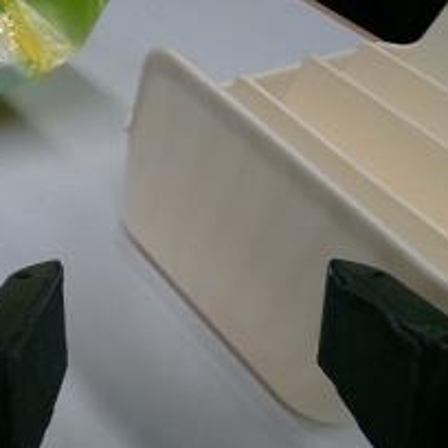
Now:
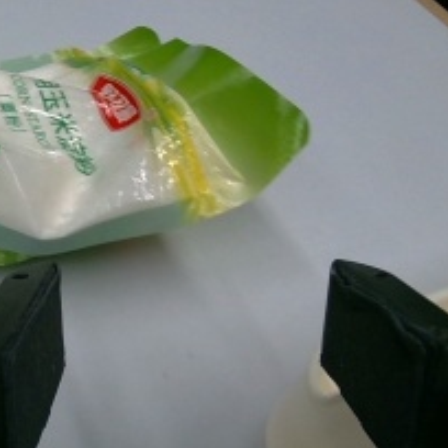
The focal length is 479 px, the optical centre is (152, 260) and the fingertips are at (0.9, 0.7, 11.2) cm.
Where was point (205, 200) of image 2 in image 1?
[44, 62]
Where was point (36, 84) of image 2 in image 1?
out of view
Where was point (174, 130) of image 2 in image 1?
[8, 12]
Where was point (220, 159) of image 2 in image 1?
[48, 28]
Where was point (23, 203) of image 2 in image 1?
out of view
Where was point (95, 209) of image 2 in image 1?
out of view
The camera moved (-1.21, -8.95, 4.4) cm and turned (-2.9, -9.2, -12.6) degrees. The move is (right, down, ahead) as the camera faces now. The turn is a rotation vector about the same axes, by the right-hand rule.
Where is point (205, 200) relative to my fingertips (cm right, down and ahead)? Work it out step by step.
In image 1: (44, 62)
Lens distortion: small
With the camera's turn undone = (44, 62) rotated by (2.9, 9.2, 12.6) degrees = (169, 26)
Disparity in y = 26 - 200 = -174 px
Pixels from centre = 26 - 260 = -234 px
Depth = (focal length × move down - pixels from centre × move ahead) / disparity = (479 × (-8.95) - (-234) × 4.4) / (-174) = (-4287.05 - (-1029.6)) / (-174) = -3257.45 / (-174) = 18.7 cm
Right of the camera = (x - centre x) × depth / focal length = (205 - 152) × 18.7 / 479 = 2.1 cm
Down from the camera = (y - centre y) × depth / focal length = (200 - 260) × 18.7 / 479 = -2.3 cm
Offset = (right, down, depth) - fingertips = (2.1, -2.3, 18.7) - (0.9, 0.7, 11.2) = (1.2, -3.0, 7.5) cm
Would the fingertips close on that exact spot? no
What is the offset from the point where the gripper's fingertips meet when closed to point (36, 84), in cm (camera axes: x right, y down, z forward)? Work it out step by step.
In image 1: out of view, so can't triangulate
Depth by eye ≈ 20.5 cm
Right of the camera = (x - centre x) × depth / focal length = (36 - 152) × 20.5 / 479 = -5.0 cm
Down from the camera = (y - centre y) × depth / focal length = (84 - 260) × 20.5 / 479 = -7.5 cm
Offset = (right, down, depth) - fingertips = (-5.0, -7.5, 20.5) - (0.9, 0.7, 11.2) = (-5.9, -8.2, 9.3) cm
Would the fingertips close on that exact spot? no
